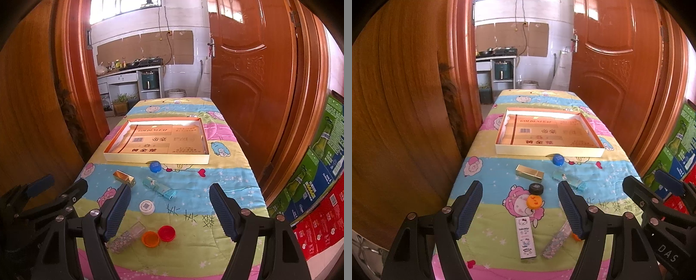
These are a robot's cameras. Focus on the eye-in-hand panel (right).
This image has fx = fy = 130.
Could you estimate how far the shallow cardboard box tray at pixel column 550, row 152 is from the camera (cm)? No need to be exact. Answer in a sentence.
The range from the camera to the shallow cardboard box tray at pixel column 550, row 152 is 33 centimeters.

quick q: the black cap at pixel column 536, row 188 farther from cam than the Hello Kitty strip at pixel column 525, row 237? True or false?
True.

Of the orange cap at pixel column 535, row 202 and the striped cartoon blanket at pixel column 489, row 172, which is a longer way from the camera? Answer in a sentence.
For the orange cap at pixel column 535, row 202 versus the striped cartoon blanket at pixel column 489, row 172, the deeper object is the striped cartoon blanket.

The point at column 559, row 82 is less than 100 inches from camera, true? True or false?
True.

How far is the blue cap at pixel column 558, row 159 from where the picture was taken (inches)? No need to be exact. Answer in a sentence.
The blue cap at pixel column 558, row 159 is at a depth of 12 inches.

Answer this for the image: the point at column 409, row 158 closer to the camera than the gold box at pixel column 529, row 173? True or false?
True.

